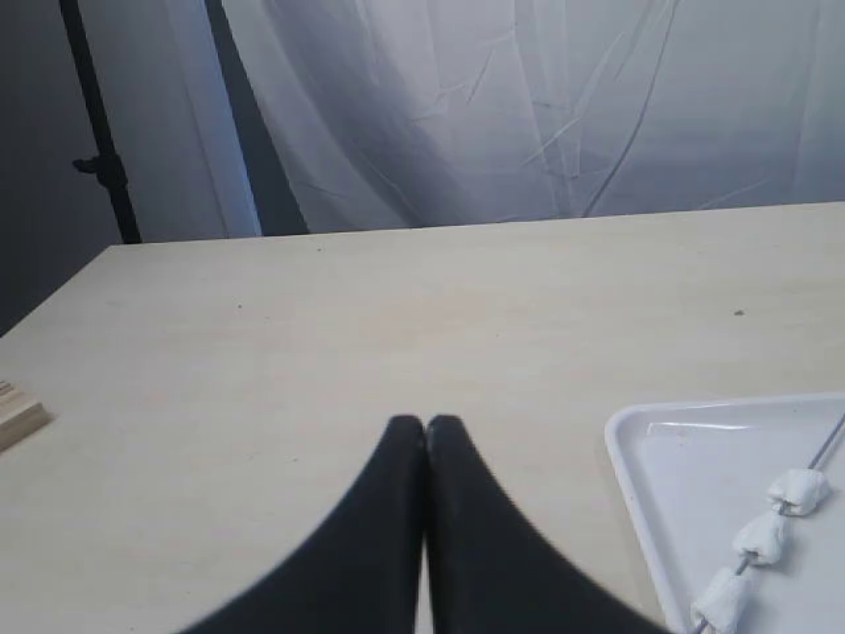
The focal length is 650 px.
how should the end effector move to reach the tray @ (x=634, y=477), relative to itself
Right by 113 millimetres, down by 146 millimetres, forward by 191 millimetres
